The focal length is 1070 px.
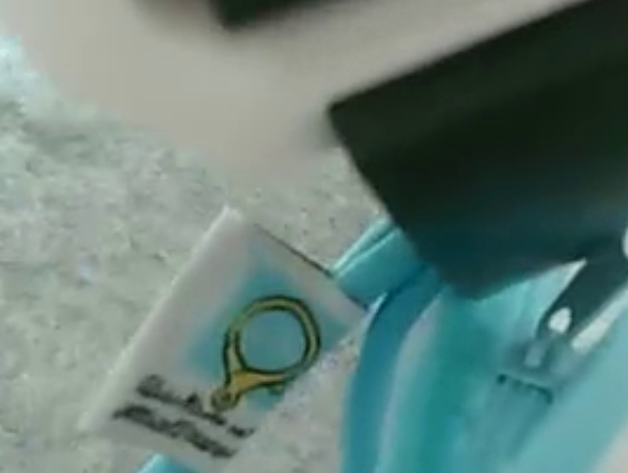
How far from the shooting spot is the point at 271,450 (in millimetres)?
318

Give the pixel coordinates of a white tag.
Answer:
(215, 349)

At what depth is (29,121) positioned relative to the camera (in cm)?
39.8

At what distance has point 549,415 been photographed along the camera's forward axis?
0.137 metres

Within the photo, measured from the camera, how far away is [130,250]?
1.195 ft

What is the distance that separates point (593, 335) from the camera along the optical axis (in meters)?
0.136

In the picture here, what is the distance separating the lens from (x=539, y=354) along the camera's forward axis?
139 millimetres

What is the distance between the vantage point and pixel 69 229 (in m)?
0.366

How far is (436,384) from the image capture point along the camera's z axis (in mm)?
144
